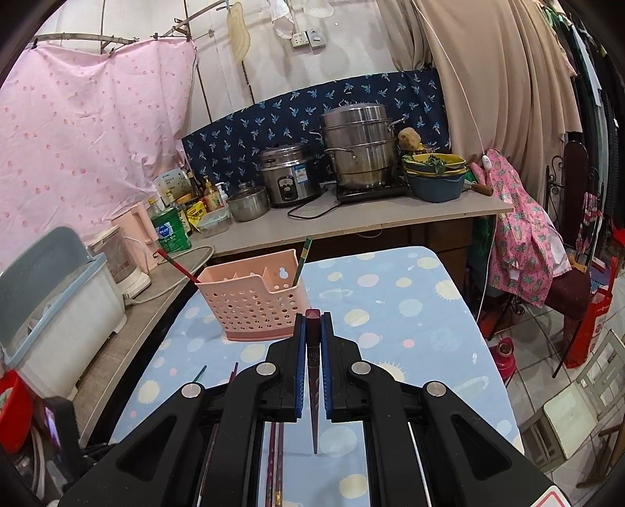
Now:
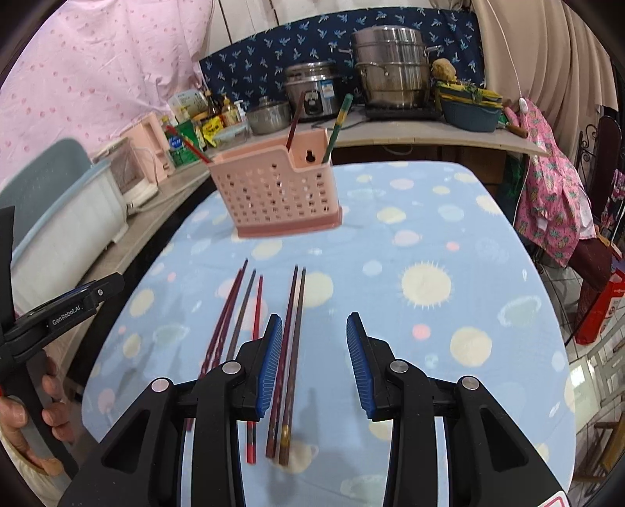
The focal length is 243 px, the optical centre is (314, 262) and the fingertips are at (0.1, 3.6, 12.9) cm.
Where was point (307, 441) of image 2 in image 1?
[295, 501]
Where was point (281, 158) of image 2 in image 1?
[258, 284]
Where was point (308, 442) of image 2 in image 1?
[295, 502]
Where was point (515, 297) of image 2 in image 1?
[465, 380]
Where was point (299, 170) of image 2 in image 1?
[274, 292]
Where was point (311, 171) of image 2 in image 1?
[284, 292]
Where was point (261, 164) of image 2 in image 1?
[241, 288]
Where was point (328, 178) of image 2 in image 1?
[299, 295]
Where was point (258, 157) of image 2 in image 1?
[238, 282]
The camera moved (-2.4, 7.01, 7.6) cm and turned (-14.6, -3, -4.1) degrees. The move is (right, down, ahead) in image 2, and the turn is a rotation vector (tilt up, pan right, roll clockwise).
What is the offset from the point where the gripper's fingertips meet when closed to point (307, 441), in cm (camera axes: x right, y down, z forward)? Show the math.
Same point in image 1: (295, 501)
Lens distortion: too large to triangulate
Depth ~ 17.1 cm
Right of the camera ~ -0.6 cm
Down from the camera ~ 15.9 cm
Offset = (right, down, depth) - fingertips = (-0.6, 15.9, 17.1) - (0.1, 3.6, 12.9) = (-0.7, 12.3, 4.2) cm
Is that point where the fingertips would close? no
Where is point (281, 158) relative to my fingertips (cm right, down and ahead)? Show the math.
Same point in image 1: (258, 284)
Lens distortion: too large to triangulate
Depth ~ 30.1 cm
Right of the camera ~ -4.4 cm
Down from the camera ~ -13.9 cm
Offset = (right, down, depth) - fingertips = (-4.4, -13.9, 30.1) - (0.1, 3.6, 12.9) = (-4.5, -17.5, 17.2) cm
Is that point where the fingertips would close? no
